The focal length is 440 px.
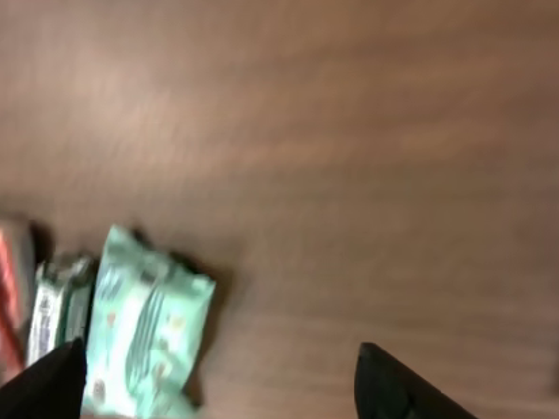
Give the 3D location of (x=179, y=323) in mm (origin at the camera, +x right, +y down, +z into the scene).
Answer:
(-55, 63, 239)

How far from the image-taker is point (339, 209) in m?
0.23

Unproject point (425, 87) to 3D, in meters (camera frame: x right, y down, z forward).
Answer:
(0.067, -0.057, 0.213)

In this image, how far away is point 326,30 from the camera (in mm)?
220

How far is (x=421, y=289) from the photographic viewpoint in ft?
0.75

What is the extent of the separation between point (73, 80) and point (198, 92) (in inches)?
3.58

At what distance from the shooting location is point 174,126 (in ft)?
0.83

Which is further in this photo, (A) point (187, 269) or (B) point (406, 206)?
(A) point (187, 269)

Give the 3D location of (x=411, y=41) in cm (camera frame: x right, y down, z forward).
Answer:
(6.0, -7.8, 21.1)

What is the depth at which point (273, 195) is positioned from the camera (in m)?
0.24

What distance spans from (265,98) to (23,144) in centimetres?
18.1

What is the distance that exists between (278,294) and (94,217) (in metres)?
0.13

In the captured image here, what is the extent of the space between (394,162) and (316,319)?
94 mm

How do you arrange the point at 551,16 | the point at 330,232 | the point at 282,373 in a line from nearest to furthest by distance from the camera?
1. the point at 551,16
2. the point at 330,232
3. the point at 282,373

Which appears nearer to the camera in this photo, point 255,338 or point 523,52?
point 523,52

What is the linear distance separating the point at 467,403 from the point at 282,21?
213mm

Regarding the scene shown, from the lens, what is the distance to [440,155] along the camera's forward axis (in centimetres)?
21.6

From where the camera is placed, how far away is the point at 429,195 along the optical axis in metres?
0.22

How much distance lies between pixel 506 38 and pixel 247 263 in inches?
6.48

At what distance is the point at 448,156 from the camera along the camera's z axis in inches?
8.48

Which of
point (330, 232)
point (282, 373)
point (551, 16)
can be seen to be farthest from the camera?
point (282, 373)

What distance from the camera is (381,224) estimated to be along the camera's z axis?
9.03 inches

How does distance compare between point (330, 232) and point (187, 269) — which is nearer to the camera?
point (330, 232)
